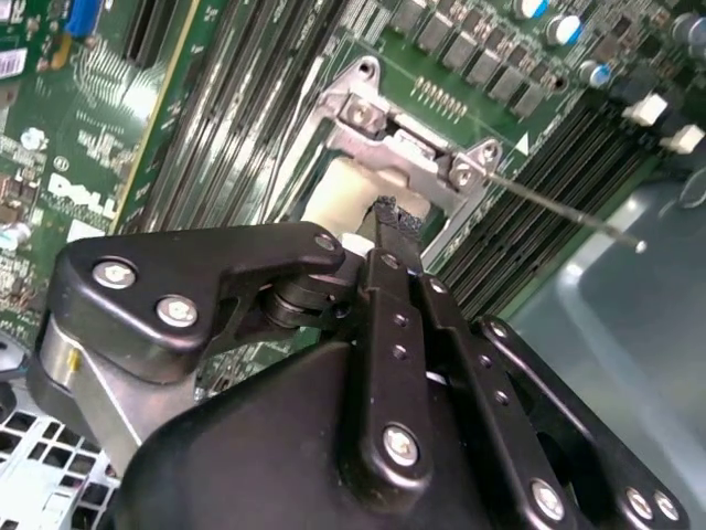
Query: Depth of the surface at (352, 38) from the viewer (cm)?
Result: 14.5 cm
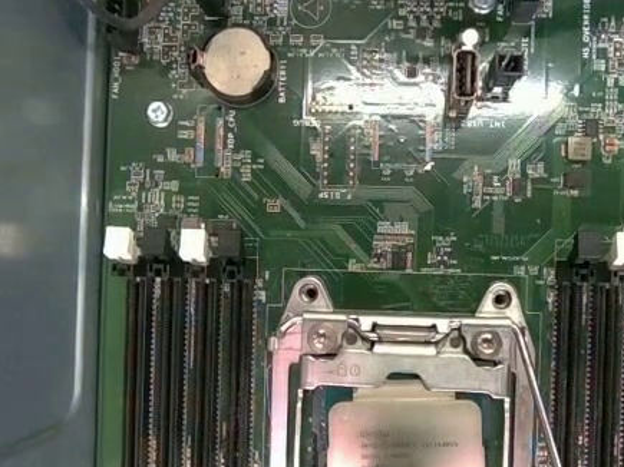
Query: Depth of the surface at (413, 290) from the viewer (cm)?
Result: 16.3 cm
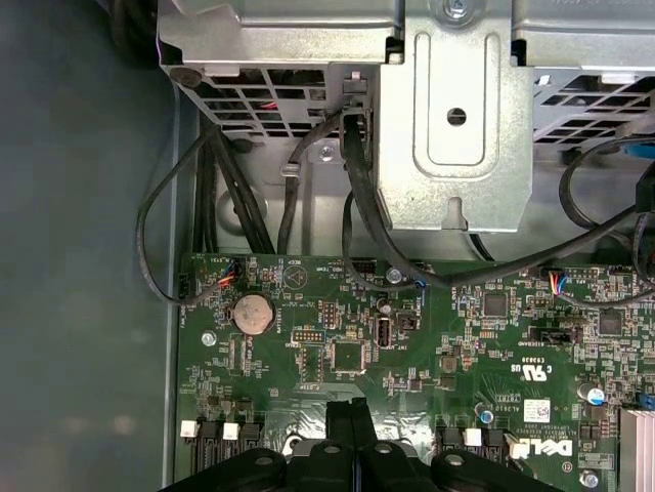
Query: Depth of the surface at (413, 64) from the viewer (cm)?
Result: 12.7 cm
